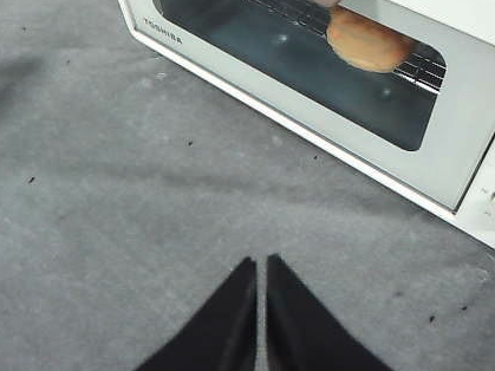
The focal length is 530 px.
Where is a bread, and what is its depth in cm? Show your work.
Location: (365, 44)
Endpoints: (328, 27), (403, 61)
Size in the image = √((403 − 328)² + (61 − 27)²) = 82 px
Actual size ≈ 5.0 cm
Depth = focal length × actual size ÷ size in the image = 530 × 5.0 ÷ 82 = 32.3 cm
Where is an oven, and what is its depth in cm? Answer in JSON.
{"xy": [399, 65], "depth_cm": 31.6}
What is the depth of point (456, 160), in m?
0.295
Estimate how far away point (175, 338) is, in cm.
8.5
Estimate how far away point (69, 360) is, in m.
0.331
